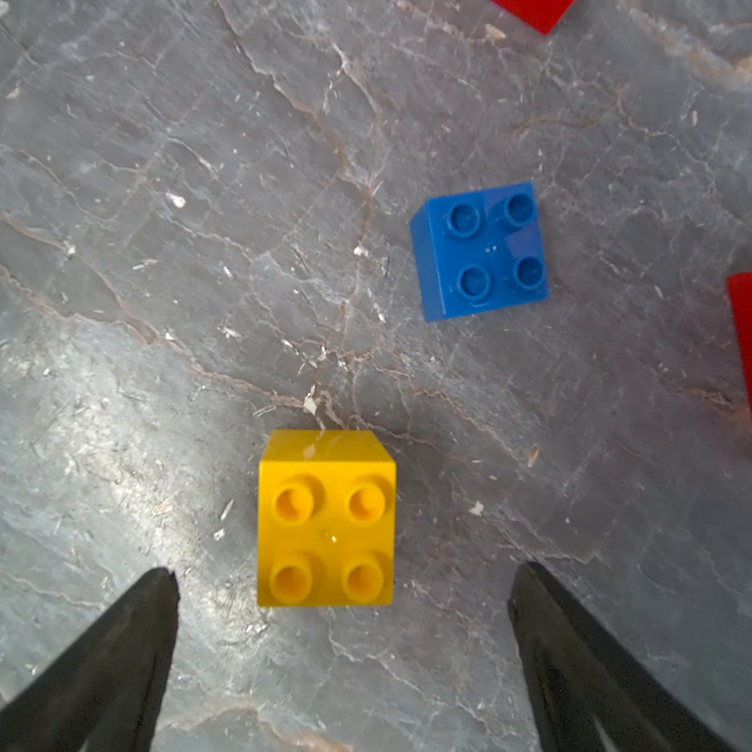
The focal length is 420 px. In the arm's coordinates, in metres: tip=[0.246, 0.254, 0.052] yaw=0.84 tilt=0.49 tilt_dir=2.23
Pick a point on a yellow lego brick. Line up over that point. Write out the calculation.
Yellow lego brick: pixel (325, 499)
Where the gripper would land: (346, 600)
Offset right in the picture ~ -0.004 m
Offset up in the picture ~ 0.021 m
Picture right, in the arm's axes = (cos(yaw), sin(yaw)) = (cos(0.84), sin(0.84)) = (0.667, 0.745)
Picture up, in the arm's axes = (-sin(yaw), cos(yaw)) = (-0.745, 0.667)
Move = offset right * picture right + offset up * picture up = -0.004 * (0.667, 0.745) + 0.021 * (-0.745, 0.667) = (-0.018, 0.011) m
Target = tip + move = (0.246, 0.254) + (-0.018, 0.011) = (0.228, 0.265) m
Distance to move = sqrt((-0.018)**2 + 0.011**2) = 0.021 m
Lined up before the move (within 0.02 m)? 0.021 >= 0.02, so no
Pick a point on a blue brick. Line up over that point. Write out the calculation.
Blue brick: pixel (475, 233)
Where the gripper would land: (346, 600)
Offset right in the picture ~ 0.037 m
Offset up in the picture ~ 0.086 m
Picture right, in the arm's axes = (cos(yaw), sin(yaw)) = (cos(0.84), sin(0.84)) = (0.667, 0.745)
Picture up, in the arm's axes = (-sin(yaw), cos(yaw)) = (-0.745, 0.667)
Move = offset right * picture right + offset up * picture up = 0.037 * (0.667, 0.745) + 0.086 * (-0.745, 0.667) = (-0.039, 0.085) m
Target = tip + move = (0.246, 0.254) + (-0.039, 0.085) = (0.207, 0.339) m
Distance to move = sqrt((-0.039)**2 + 0.085**2) = 0.094 m
Lined up before the move (within 0.02 m)? 0.094 >= 0.02, so no
